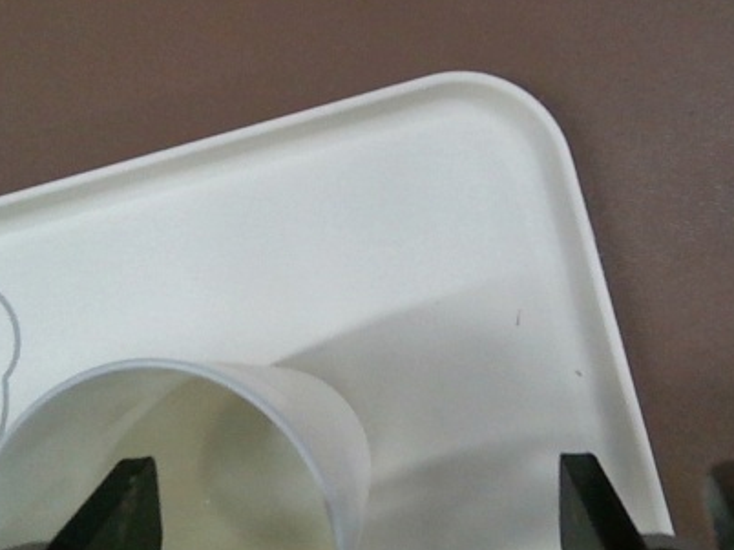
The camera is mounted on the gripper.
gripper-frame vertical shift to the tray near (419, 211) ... up: 2 in
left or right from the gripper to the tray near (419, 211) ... right
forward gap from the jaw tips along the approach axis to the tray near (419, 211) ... 2 in
